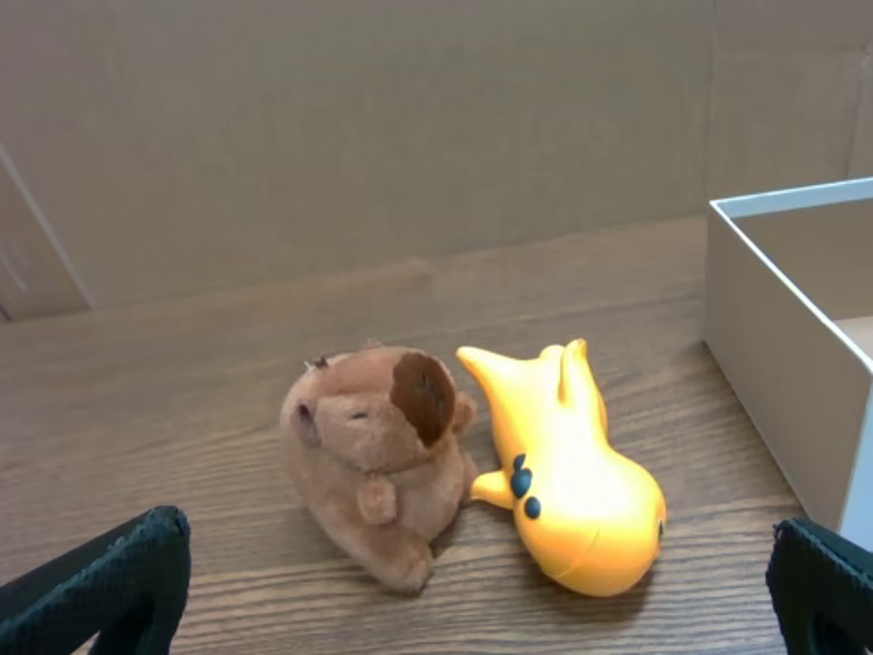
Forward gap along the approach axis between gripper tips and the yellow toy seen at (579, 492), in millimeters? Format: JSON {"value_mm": 115}
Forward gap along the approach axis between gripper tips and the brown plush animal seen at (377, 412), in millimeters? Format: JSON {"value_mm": 135}
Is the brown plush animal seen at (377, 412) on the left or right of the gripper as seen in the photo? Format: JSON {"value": "left"}
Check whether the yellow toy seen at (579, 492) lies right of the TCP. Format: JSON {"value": true}
